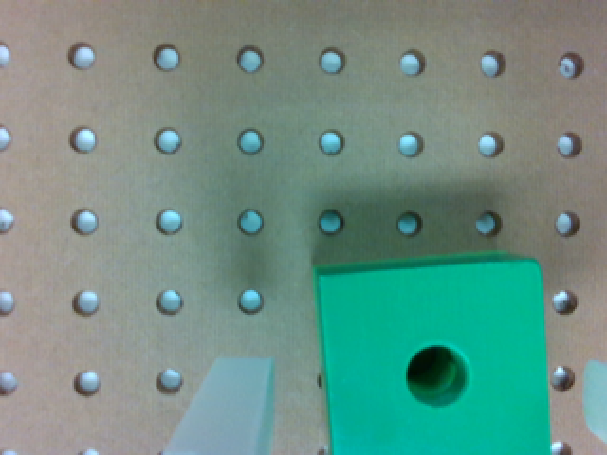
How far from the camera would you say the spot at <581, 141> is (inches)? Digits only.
7
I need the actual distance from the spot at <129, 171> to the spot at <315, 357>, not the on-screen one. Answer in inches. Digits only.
3
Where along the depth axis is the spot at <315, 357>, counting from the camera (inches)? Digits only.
7
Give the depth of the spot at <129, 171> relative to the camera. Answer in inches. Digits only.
7
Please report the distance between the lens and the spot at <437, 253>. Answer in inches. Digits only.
7
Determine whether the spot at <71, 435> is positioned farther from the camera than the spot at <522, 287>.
Yes.
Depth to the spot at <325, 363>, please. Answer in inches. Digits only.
6
